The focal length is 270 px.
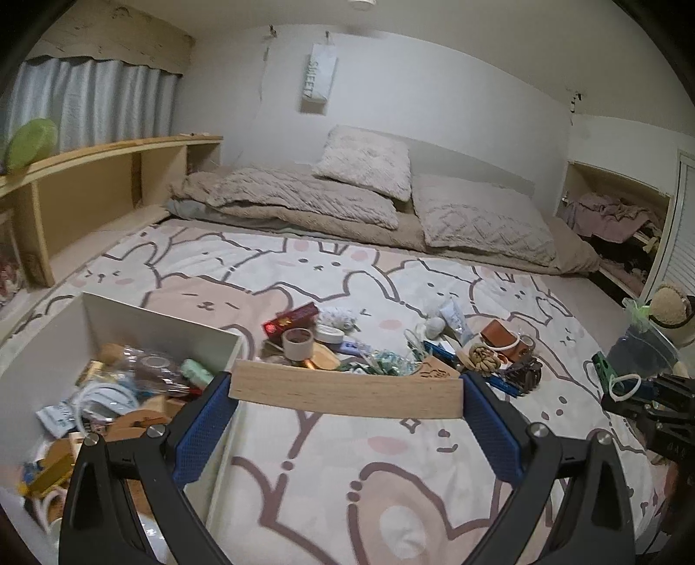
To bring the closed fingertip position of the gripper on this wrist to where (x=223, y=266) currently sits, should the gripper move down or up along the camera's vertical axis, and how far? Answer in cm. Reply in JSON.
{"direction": "up", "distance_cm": 11.4}

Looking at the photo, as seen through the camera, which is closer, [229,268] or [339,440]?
[339,440]

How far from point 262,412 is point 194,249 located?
1.718ft

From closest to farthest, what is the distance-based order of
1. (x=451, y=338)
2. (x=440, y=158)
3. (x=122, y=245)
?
1. (x=451, y=338)
2. (x=122, y=245)
3. (x=440, y=158)

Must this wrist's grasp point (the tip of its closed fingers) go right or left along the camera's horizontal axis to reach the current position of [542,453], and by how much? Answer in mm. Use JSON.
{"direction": "right", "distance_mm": 58}

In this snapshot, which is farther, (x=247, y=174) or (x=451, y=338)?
(x=247, y=174)

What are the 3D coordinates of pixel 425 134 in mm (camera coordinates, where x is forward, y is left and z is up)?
(1058, -383, 784)

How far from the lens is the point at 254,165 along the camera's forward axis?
882 millimetres

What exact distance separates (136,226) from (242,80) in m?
0.88

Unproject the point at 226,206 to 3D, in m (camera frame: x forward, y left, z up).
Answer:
(0.798, 0.397, 0.311)

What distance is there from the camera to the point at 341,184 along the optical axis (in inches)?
36.97

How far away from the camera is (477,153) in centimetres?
108.9

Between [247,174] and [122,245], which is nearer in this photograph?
[122,245]

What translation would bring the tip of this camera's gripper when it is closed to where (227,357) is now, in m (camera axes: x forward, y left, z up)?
(0.135, 0.127, -0.028)

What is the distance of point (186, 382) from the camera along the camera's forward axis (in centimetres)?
22.9

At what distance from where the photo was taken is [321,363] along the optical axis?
1.213 feet

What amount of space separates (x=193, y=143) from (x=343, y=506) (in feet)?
3.98

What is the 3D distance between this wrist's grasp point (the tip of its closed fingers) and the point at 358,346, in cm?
29.7

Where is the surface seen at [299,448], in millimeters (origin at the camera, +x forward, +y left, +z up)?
(267, 51, -168)

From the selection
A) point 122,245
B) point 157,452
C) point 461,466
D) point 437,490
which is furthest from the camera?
point 122,245

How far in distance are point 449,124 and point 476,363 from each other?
116.8 centimetres

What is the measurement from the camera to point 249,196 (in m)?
0.80

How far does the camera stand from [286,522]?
185mm

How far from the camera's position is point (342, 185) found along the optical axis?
93.1 cm

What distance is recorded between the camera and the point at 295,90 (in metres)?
0.94

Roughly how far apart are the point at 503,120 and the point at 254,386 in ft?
5.10

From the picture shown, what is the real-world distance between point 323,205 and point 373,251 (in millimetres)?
243
